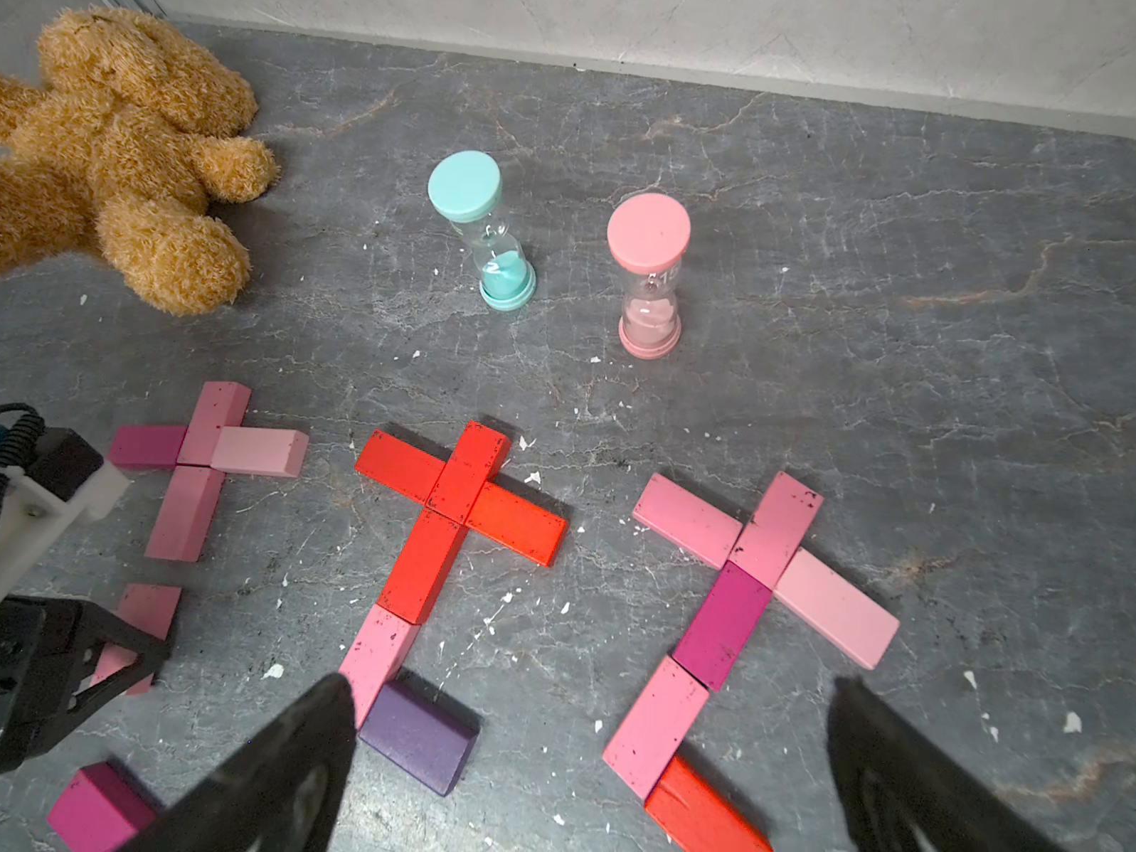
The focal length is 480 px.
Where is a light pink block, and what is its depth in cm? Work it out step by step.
Position in the image: (814, 589)
Edges: (818, 631), (853, 586)
Apparent size = √((853 - 818)² + (631 - 586)²) = 57 px
Real size ≈ 3.0 cm
Distance = focal length · real size / apparent size = 480 · 3.0 / 57 = 25.3 cm
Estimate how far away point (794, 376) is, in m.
0.319
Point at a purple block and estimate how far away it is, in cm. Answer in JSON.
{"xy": [719, 631], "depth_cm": 26.4}
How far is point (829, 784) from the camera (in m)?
0.247
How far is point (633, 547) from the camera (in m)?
0.297
